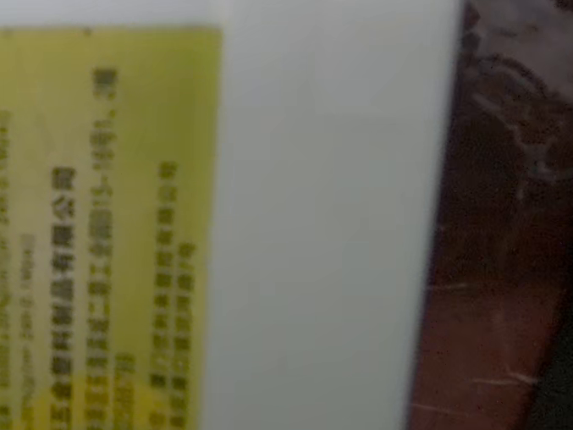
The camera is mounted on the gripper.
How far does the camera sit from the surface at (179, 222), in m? 0.059 metres.
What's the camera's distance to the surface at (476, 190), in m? Roughly 0.148 metres.
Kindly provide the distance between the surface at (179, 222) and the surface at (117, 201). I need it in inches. 0.3 inches or so.
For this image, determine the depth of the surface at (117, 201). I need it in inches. That's 2.2 inches.
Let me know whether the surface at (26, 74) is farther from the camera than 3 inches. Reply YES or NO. NO
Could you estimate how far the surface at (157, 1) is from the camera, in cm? Estimated at 5.5 centimetres.
